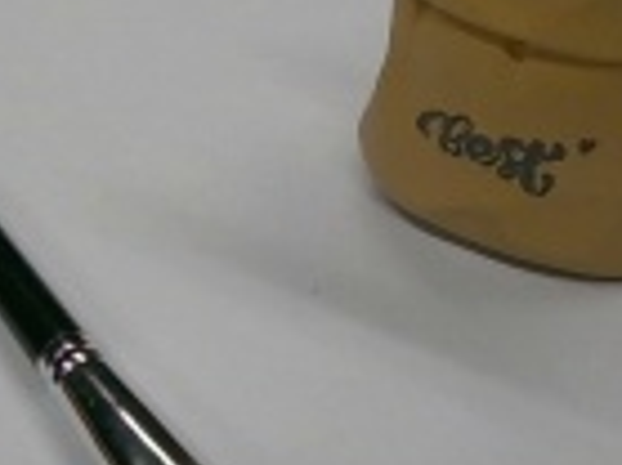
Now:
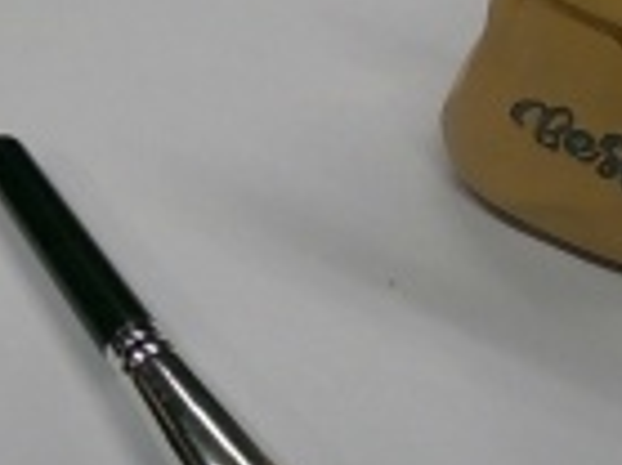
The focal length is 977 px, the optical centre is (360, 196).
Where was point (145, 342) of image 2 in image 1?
[74, 352]
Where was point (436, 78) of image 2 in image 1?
[361, 99]
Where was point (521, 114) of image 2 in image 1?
[426, 124]
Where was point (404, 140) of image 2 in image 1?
[329, 158]
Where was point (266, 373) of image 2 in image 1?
[192, 378]
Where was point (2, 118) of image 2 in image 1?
out of view
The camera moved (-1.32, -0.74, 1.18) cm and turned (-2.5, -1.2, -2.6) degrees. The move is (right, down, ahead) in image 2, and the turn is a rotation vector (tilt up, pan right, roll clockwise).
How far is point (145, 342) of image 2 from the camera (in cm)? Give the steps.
In image 1: (74, 352)
Lens distortion: small
Without the rotation = (74, 352) rotated by (2.5, 1.2, 2.6) degrees = (92, 295)
Parallax in x = 92 - 145 = -53 px
Pixels from centre = 92 - 360 = -268 px
Depth = (focal length × move right - pixels from centre × move ahead) / parallax = (977 × (-1.32) - (-268) × 1.18) / (-53) = (-1289.64 - (-316.24)) / (-53) = -973.4 / (-53) = 18.4 cm
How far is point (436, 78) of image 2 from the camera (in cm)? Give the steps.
In image 1: (361, 99)
Lens distortion: small
Without the rotation = (361, 99) rotated by (2.5, 1.2, 2.6) degrees = (387, 56)
Parallax in x = 387 - 436 = -49 px
Pixels from centre = 387 - 360 = 27 px
Depth = (focal length × move right - pixels from centre × move ahead) / parallax = (977 × (-1.32) - 27 × 1.18) / (-49) = (-1289.64 - 31.86) / (-49) = -1321.5 / (-49) = 27.0 cm
